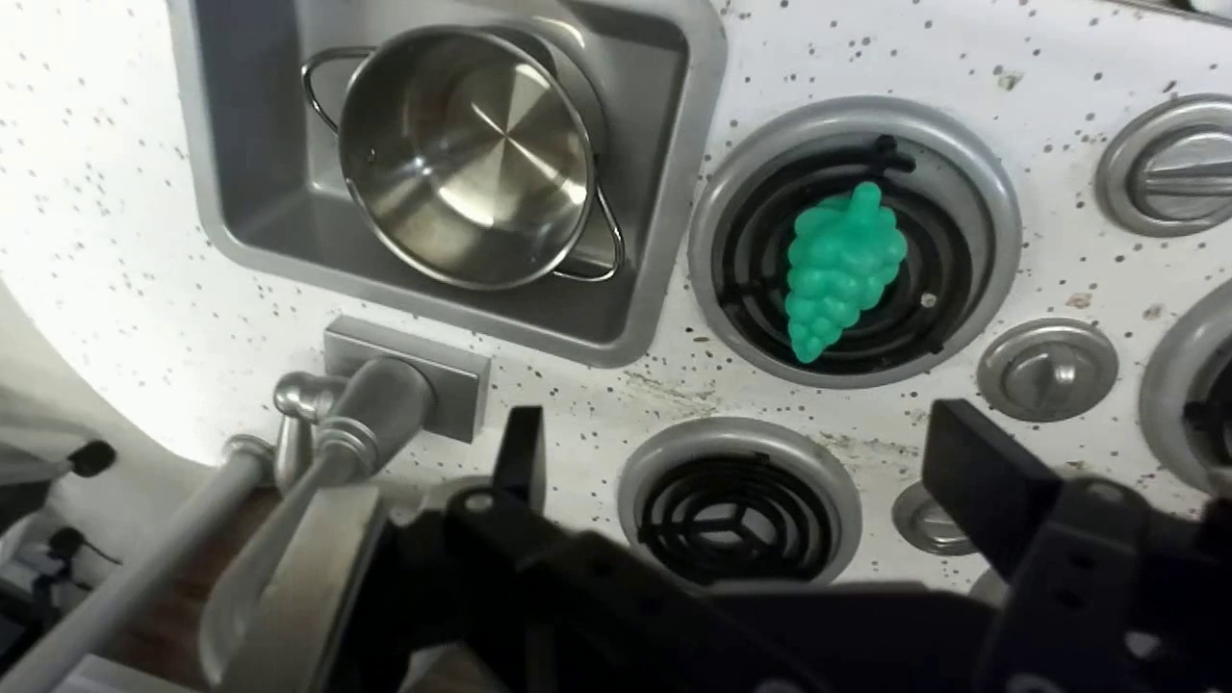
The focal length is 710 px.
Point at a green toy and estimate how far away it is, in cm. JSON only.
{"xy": [842, 254], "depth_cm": 26.1}
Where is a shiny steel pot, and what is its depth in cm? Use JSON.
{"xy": [472, 164], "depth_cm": 38.0}
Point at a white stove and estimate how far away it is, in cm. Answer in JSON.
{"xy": [1059, 265], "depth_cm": 29.3}
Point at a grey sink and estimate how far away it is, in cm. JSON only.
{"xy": [674, 221], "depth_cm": 32.4}
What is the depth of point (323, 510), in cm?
10.9
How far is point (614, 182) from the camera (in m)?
0.35
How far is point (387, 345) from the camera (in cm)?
38.8
